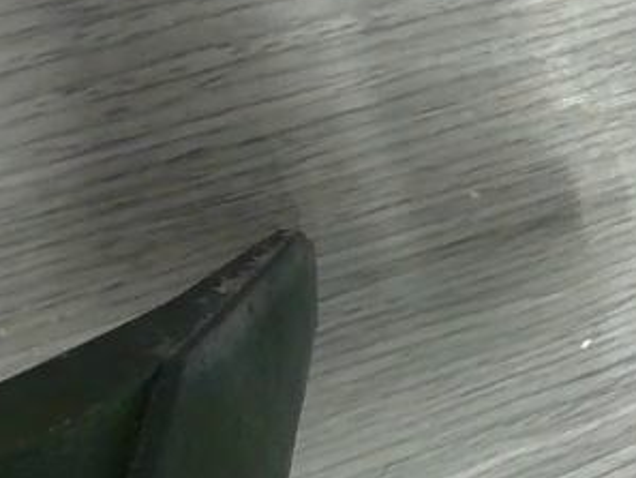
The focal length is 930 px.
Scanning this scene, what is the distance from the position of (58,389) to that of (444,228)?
0.08m

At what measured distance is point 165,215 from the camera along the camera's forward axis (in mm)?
150

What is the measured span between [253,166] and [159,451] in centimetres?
6.8

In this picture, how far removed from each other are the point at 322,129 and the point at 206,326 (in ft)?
0.17

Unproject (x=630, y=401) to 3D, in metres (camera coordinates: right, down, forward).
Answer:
(0.062, 0.033, 0.179)

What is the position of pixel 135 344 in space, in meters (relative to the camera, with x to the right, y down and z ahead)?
(-0.018, 0.011, 0.103)

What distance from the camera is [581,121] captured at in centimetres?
15.8

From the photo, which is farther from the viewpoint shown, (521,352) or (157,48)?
(521,352)

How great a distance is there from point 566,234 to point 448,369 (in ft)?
0.11

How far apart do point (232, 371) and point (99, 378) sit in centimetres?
1.9

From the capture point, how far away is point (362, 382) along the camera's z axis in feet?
0.55

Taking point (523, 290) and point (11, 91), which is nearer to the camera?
point (11, 91)

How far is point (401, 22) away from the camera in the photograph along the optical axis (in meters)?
0.15

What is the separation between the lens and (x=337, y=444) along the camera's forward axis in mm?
169

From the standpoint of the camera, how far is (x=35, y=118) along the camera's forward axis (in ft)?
0.47

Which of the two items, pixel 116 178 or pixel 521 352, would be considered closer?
pixel 116 178

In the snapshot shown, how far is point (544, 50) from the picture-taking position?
0.15m

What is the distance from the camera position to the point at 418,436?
17.2 cm

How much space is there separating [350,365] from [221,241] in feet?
0.10

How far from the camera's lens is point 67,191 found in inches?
5.77

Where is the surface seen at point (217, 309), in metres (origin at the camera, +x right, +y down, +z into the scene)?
(-0.011, 0.008, 0.112)
